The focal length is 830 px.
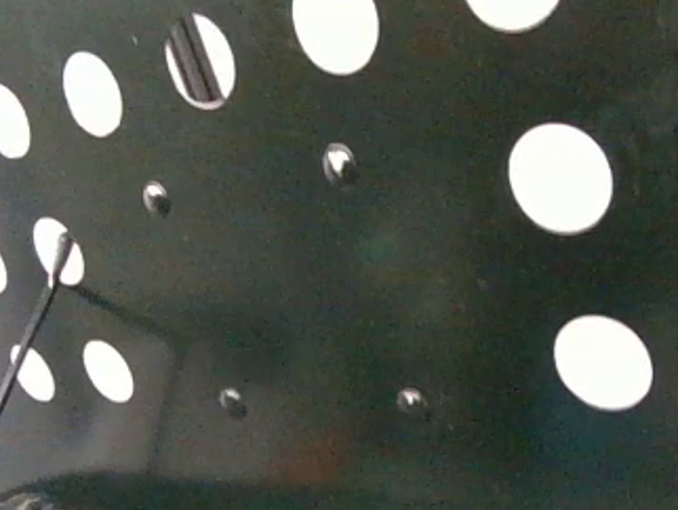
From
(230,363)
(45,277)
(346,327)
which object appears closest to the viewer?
(346,327)

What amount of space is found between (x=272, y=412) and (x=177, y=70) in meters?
0.10

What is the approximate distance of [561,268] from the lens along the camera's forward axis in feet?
0.56

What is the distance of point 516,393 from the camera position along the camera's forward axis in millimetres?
191

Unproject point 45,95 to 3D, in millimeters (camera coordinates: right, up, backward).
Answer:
(-84, 46, -246)

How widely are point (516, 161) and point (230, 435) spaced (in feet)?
0.45

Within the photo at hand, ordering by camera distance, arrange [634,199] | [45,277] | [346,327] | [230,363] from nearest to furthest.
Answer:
[634,199] → [346,327] → [230,363] → [45,277]

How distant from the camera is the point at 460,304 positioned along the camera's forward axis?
0.19 m

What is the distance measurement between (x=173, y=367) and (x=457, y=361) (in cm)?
10.2

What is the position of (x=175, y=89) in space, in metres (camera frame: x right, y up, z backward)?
(-0.041, 0.042, -0.216)

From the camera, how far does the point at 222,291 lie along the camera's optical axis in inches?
9.28

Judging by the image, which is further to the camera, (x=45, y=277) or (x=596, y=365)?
(x=45, y=277)

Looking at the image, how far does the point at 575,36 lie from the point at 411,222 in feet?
0.19

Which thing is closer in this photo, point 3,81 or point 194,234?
point 194,234

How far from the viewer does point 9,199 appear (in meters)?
0.28

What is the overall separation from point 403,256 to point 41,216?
0.435ft

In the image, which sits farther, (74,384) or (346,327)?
(74,384)

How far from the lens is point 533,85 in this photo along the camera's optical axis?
15.9 cm

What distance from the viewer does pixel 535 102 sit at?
0.525 ft

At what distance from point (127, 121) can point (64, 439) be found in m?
0.14

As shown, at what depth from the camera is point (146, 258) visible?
249mm

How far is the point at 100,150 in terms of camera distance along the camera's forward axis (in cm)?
24.2

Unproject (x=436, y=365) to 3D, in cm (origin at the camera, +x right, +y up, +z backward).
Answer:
(2.4, -2.7, -20.2)
